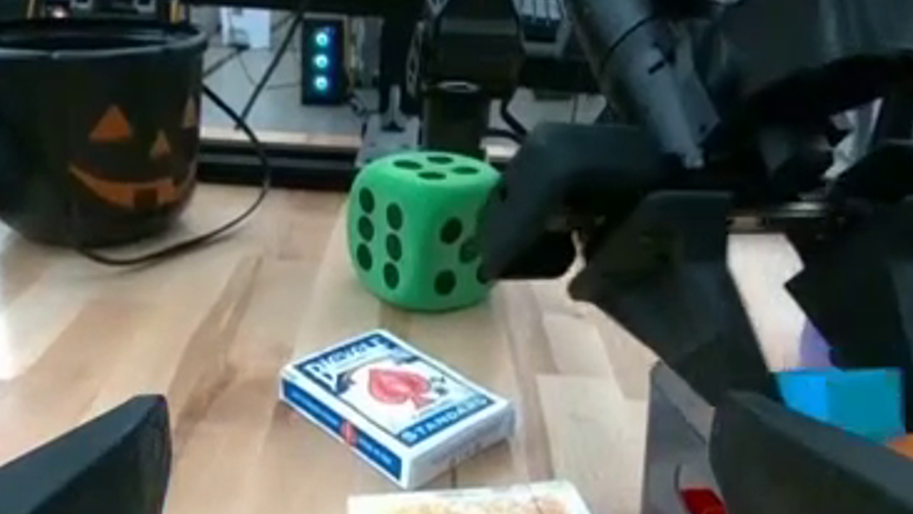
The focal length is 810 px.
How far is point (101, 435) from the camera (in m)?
0.09
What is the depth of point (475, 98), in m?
0.67
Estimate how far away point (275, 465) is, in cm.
36.0
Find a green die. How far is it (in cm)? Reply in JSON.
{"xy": [420, 190], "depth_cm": 47.0}
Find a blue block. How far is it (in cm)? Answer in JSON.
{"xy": [851, 400], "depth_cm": 24.1}
